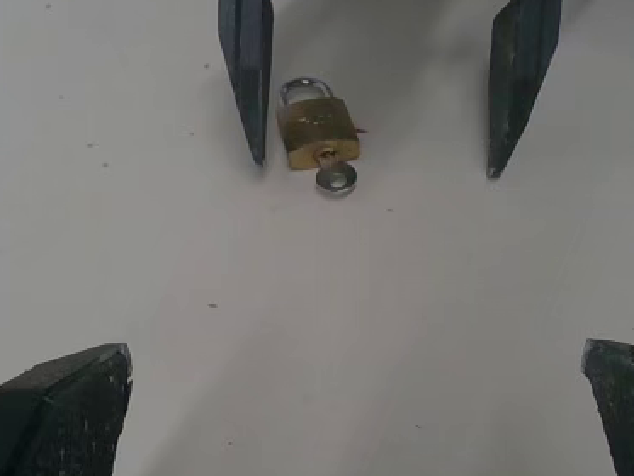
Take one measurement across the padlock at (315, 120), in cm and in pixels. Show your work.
Actual size: about 2.3 cm
Endpoints: (280, 128), (350, 114)
Size in the image = sqrt((350 - 280)^2 + (128 - 114)^2) = 71 px
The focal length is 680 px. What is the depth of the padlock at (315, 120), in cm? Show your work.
Depth = focal length * actual size / size in the image = 680 * 2.3 / 71 = 22.0 cm
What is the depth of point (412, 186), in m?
0.207
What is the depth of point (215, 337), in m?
0.178
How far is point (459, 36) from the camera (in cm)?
24.9
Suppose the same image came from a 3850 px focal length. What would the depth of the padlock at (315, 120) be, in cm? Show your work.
Depth = focal length * actual size / size in the image = 3850 * 2.3 / 71 = 124.7 cm
